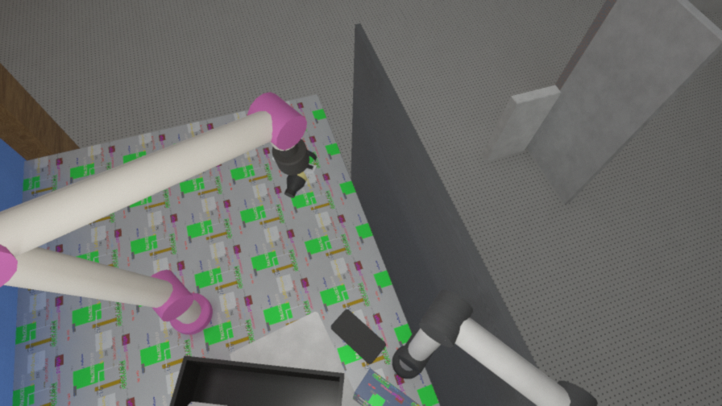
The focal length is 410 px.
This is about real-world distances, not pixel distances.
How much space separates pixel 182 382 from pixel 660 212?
2.523 metres

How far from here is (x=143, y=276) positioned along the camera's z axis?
88.9cm

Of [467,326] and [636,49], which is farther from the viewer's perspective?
[636,49]

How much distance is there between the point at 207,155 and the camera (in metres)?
0.746

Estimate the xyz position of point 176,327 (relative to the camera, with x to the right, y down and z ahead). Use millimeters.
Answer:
(-508, 343, 1132)

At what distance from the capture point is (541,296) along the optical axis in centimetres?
204.9

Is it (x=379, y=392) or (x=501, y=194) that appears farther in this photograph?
(x=501, y=194)

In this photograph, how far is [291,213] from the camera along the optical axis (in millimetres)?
1356

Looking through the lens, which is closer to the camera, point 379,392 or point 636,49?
point 379,392

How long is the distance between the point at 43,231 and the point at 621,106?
80.07 inches

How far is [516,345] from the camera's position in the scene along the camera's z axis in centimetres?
91.4

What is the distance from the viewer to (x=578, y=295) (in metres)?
2.060

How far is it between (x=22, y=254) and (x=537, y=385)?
81.6cm

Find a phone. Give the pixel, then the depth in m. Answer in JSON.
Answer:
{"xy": [358, 336], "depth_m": 1.164}

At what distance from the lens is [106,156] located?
56.57 inches

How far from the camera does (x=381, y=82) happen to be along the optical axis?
1306 mm

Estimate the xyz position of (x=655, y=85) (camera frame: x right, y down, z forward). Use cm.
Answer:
(115.2, -45.9, 160.7)

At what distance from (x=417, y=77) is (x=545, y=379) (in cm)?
236.7
